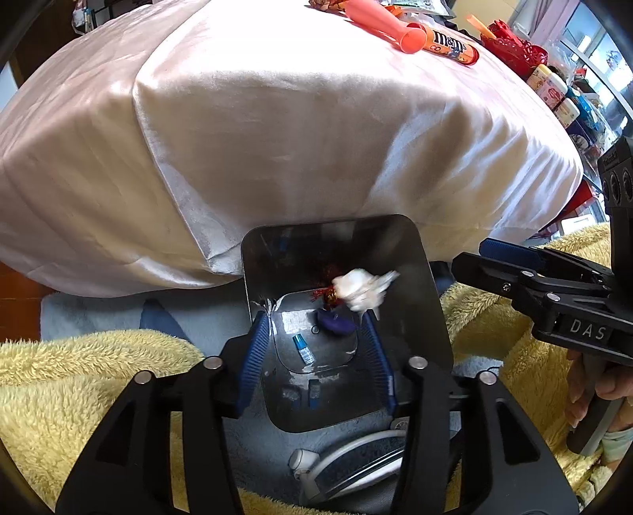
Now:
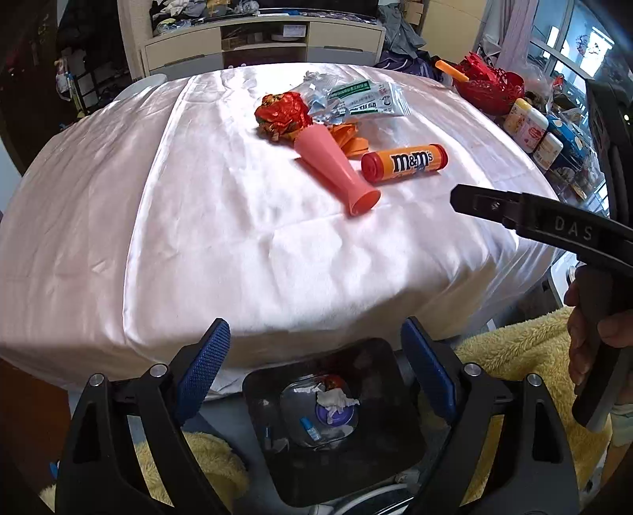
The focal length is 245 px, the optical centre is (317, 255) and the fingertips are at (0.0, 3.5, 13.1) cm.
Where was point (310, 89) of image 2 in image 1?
out of view
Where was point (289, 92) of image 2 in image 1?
out of view
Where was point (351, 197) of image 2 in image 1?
[400, 32]
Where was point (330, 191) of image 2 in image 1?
[377, 35]
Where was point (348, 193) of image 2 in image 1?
[397, 31]
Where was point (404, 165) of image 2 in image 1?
[443, 41]
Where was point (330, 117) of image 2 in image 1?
out of view
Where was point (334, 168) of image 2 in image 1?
[384, 17]
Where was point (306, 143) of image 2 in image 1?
[356, 5]
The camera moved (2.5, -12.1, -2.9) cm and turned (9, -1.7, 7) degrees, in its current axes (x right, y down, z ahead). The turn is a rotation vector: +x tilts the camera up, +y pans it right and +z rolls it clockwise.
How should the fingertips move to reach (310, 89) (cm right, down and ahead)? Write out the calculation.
Same point in image 1: out of view, so can't triangulate
Depth ≈ 20.6 cm
Right of the camera ≈ -0.7 cm
Down from the camera ≈ -16.8 cm
From the fingertips = (right, down, depth) - fingertips = (-0.7, -16.8, 20.6) - (0.0, 3.5, 13.1) = (-0.7, -20.3, 7.5) cm
Between the fingers? no
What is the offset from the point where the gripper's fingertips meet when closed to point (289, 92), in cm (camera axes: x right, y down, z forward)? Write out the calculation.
Same point in image 1: out of view, so can't triangulate
Depth ≈ 20.8 cm
Right of the camera ≈ -2.8 cm
Down from the camera ≈ -16.7 cm
From the fingertips = (right, down, depth) - fingertips = (-2.8, -16.7, 20.8) - (0.0, 3.5, 13.1) = (-2.8, -20.2, 7.7) cm
Between the fingers? no
